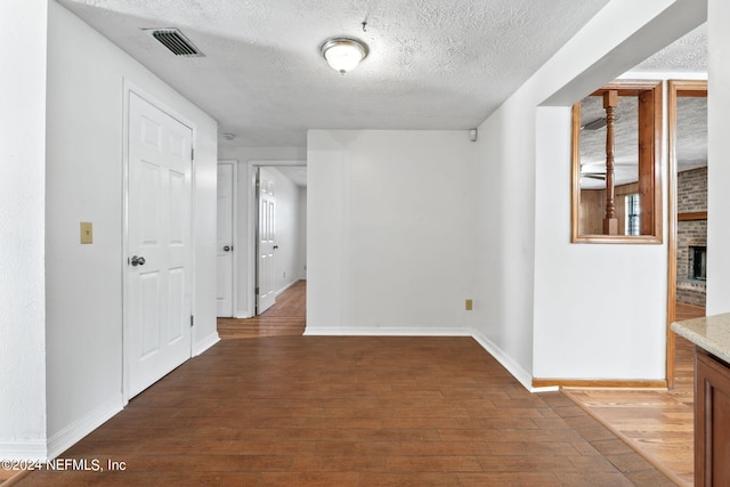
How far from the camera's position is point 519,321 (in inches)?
105

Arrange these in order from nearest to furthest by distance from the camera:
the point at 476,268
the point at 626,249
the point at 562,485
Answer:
the point at 562,485
the point at 626,249
the point at 476,268

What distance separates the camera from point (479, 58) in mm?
2252

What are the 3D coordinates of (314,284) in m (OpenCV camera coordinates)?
(-0.54, 0.44, 3.74)

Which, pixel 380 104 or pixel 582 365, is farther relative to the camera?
pixel 380 104

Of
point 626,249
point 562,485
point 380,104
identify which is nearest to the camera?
point 562,485

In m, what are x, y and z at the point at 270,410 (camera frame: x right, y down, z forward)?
(-0.58, 1.02, 2.15)

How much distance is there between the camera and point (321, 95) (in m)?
2.84

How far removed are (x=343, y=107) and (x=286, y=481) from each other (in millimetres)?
2760

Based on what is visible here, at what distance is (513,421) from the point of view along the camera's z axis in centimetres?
203

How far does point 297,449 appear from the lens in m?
1.75

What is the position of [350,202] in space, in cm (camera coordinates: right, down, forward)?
(-15, -44, 375)

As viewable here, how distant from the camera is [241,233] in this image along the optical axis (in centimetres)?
453

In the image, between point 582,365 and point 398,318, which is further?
point 398,318

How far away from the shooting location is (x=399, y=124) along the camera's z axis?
358 cm

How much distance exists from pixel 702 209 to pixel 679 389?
5029 mm

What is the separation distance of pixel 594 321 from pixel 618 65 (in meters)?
1.61

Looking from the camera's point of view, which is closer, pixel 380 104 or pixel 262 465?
pixel 262 465

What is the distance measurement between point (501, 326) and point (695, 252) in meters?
5.51

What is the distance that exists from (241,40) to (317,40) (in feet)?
1.46

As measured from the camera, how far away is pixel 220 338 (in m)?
3.65

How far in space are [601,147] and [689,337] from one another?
505 centimetres

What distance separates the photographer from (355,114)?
10.8ft
